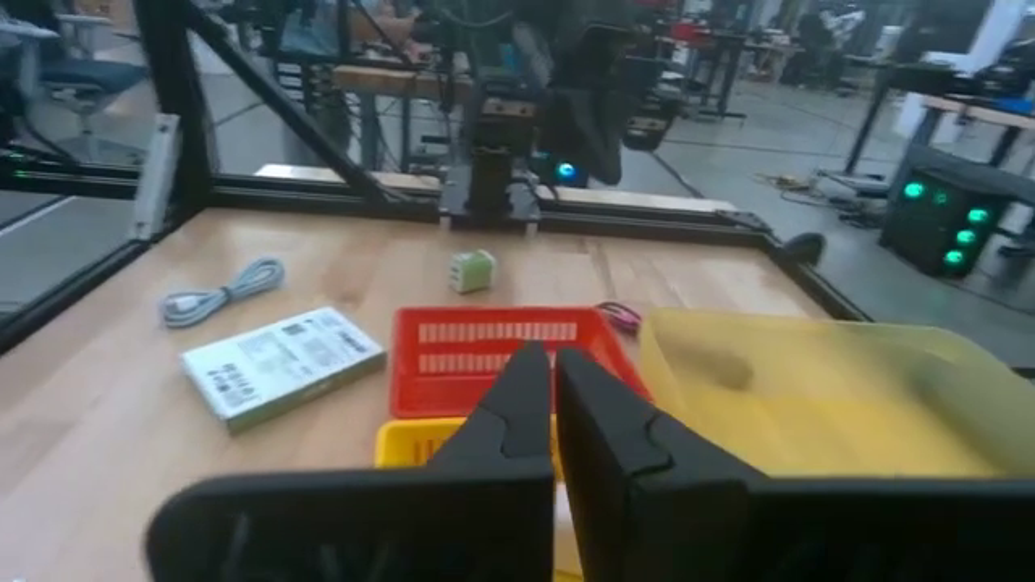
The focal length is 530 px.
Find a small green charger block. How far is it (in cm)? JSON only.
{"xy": [473, 267], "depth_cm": 51.1}
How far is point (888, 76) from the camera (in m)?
3.444
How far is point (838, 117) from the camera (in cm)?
445.2
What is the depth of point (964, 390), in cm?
39.0
